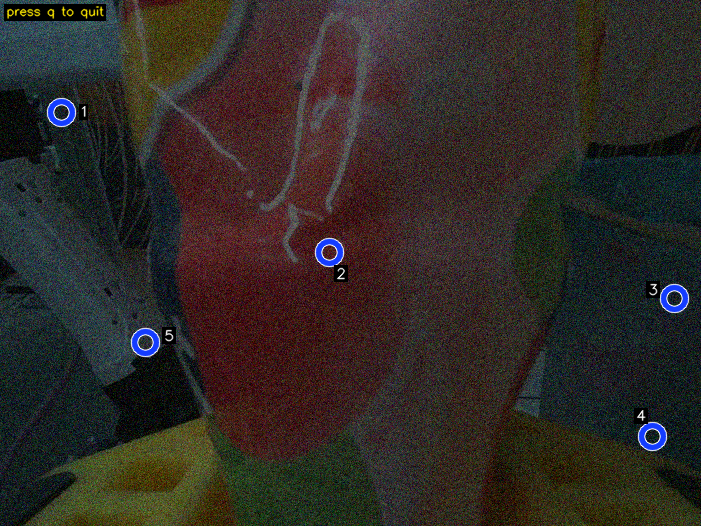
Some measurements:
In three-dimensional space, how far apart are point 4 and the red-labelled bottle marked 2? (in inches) approximately 14.8 inches
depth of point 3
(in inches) approximately 10.6 inches
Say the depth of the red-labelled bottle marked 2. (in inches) approximately 2.1 inches
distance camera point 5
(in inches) approximately 14.8 inches
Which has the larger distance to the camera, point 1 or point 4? point 1
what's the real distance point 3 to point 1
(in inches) approximately 24.9 inches
